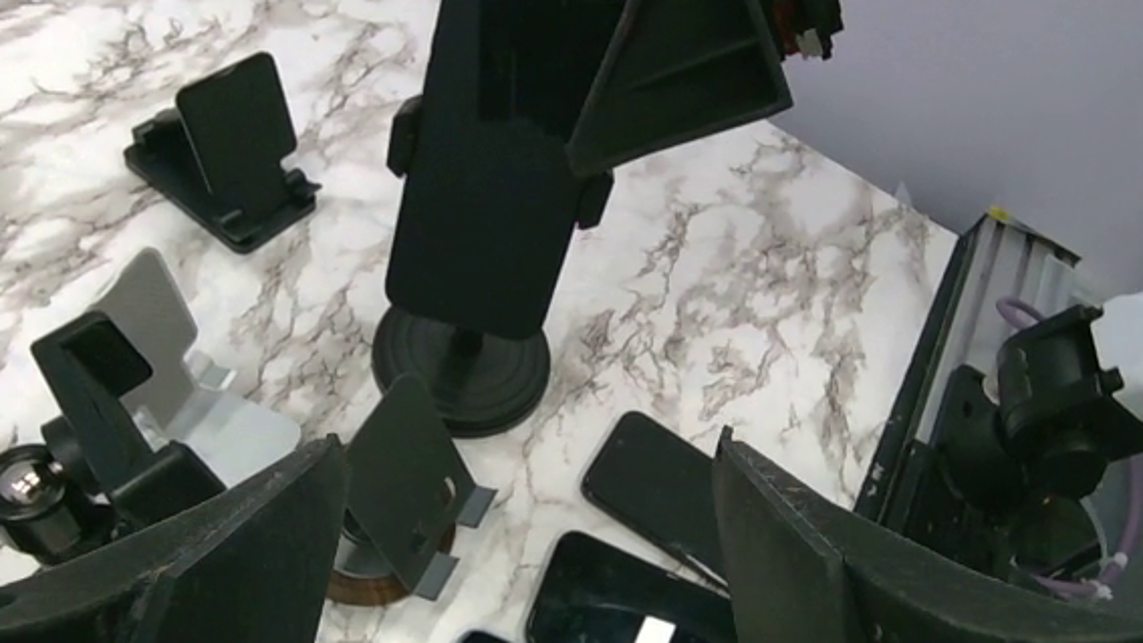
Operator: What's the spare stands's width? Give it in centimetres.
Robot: 9.6
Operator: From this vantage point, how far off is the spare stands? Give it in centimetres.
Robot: 47.0
